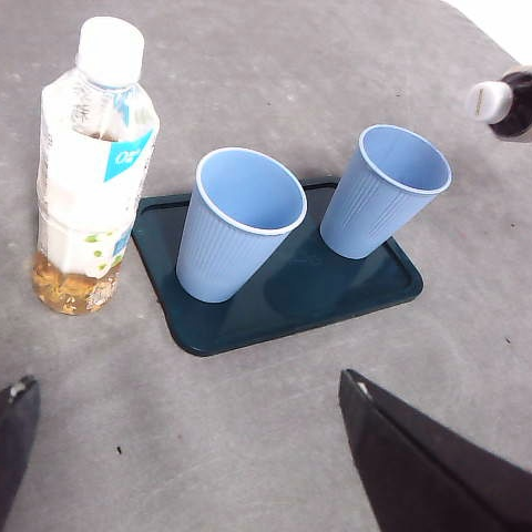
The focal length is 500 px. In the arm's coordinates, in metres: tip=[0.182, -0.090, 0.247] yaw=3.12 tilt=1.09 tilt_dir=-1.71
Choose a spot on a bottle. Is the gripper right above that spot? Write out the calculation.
Bottle: pixel (100, 122)
Where the gripper would land: below the picture
Error right in the picture: about -0.038 m
Error up in the picture: about 0.161 m
Picture right, in the arm's axes = (cos(yaw), sin(yaw)) = (cos(3.12), sin(3.12)) = (-1.000, 0.022)
Picture up, in the arm's axes = (-sin(yaw), cos(yaw)) = (-0.022, -1.000)
Move = error right * picture right + error up * picture up = -0.038 * (-1.000, 0.022) + 0.161 * (-0.022, -1.000) = (0.034, -0.162) m
Target = tip + move = (0.182, -0.090) + (0.034, -0.162) = (0.216, -0.252) m
Length of the move = sqrt(0.034^2 + (-0.162)^2) = 0.166 m
Lined up (within 0.02 m)? 0.166 >= 0.02, so no
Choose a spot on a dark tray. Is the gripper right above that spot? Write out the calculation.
Dark tray: pixel (307, 287)
Where the gripper would land: below the picture
Error right in the picture: about 0.153 m
Error up in the picture: about 0.226 m
Picture right, in the arm's axes = (cos(yaw), sin(yaw)) = (cos(3.12), sin(3.12)) = (-1.000, 0.022)
Picture up, in the arm's axes = (-sin(yaw), cos(yaw)) = (-0.022, -1.000)
Move = error right * picture right + error up * picture up = 0.153 * (-1.000, 0.022) + 0.226 * (-0.022, -1.000) = (-0.158, -0.223) m
Target = tip + move = (0.182, -0.090) + (-0.158, -0.223) = (0.024, -0.313) m
Length of the move = sqrt((-0.158)^2 + (-0.223)^2) = 0.273 m
Lined up (within 0.02 m)? 0.273 >= 0.02, so no
